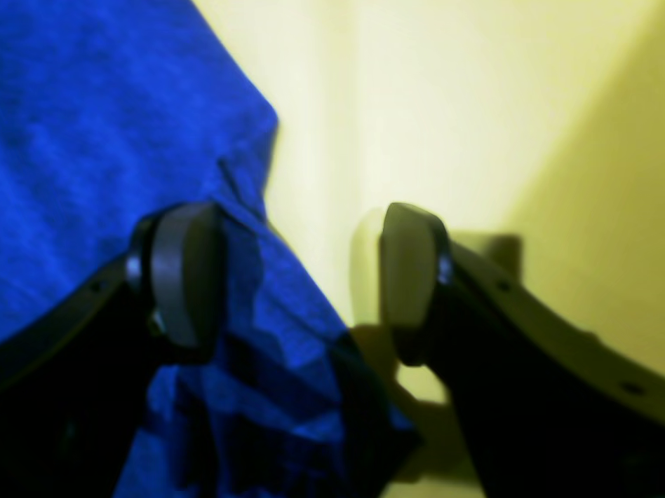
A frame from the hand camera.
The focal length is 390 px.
depth from camera for the spot at pixel (x=435, y=68)
Give it in cm. Just the number. -> 10.8
What's the depth to the T-shirt near (x=15, y=139) (cm)? Just the number. -> 11.8
I'd like the distance from the camera to the cloth near (x=191, y=120). Give it in cm. Just the number. -> 10.8
Depth estimate for the spot at pixel (x=245, y=136), please. Give it in cm. Just the number. -> 11.2
From this vantage point, how far off is the spot at pixel (x=95, y=247) (cm)? Just the number. -> 10.8
Please tell me the depth of the spot at pixel (x=44, y=171) as seen from the camera. Give it in cm. Just the number. -> 10.9
I'd like the distance from the camera to the spot at pixel (x=427, y=400). Give it in cm. Just the number. -> 11.7
the camera and the spot at pixel (x=488, y=138) less than 20 cm apart? Answer yes or no. -> yes
